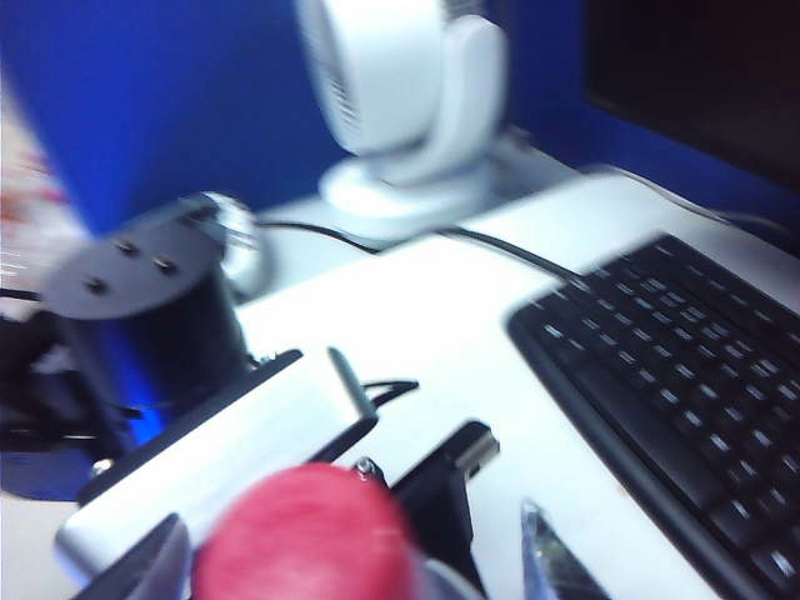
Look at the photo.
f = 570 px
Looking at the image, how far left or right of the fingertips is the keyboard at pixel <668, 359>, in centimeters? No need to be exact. right 17 centimeters
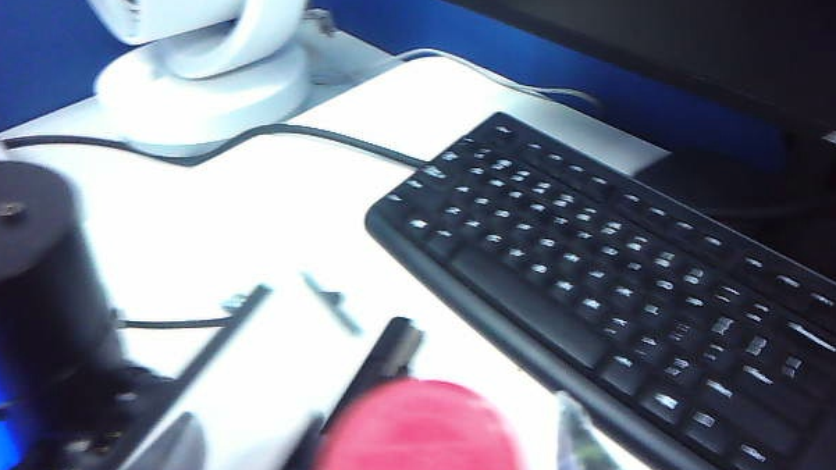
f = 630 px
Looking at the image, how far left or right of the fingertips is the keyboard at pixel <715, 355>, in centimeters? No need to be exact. right 15 centimeters
